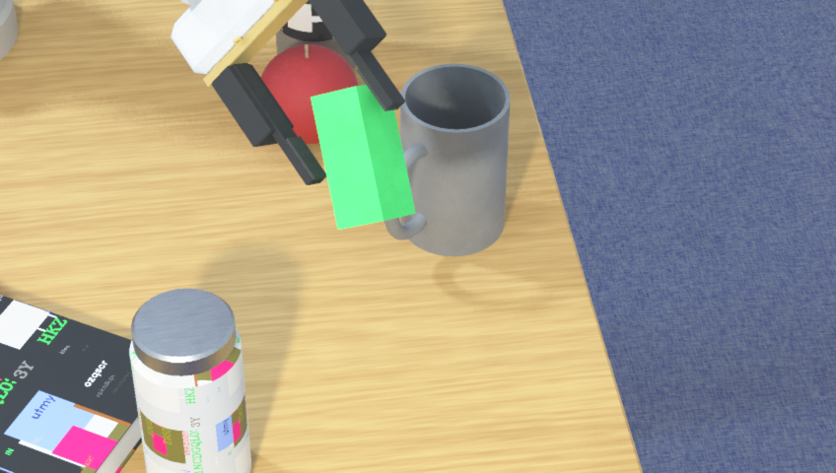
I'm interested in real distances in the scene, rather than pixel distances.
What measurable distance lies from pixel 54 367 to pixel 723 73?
72.33 inches

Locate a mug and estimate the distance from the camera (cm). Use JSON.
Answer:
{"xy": [454, 159], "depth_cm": 120.8}

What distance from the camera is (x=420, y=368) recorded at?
46.89 inches

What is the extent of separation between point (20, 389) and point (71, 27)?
1.316 ft

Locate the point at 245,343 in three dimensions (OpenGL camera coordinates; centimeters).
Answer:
(-11.0, -6.8, -120.6)

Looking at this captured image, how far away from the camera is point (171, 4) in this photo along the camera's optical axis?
4.838 ft

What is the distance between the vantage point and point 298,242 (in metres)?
1.275

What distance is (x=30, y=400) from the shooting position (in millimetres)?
1136

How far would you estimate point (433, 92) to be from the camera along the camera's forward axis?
1253 mm

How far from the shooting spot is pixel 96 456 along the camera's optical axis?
1104mm

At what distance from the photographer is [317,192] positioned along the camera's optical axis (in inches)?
51.69

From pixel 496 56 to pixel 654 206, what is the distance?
1.219 metres

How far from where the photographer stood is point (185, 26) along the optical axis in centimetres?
99.8

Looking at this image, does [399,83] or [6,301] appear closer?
[6,301]

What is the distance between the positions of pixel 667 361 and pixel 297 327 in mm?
1249

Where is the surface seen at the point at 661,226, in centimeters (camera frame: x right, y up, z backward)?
(33.3, 1.4, -258.3)

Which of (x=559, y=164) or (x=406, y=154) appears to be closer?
(x=406, y=154)

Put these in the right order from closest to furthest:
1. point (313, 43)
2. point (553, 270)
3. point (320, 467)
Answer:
point (320, 467) < point (553, 270) < point (313, 43)
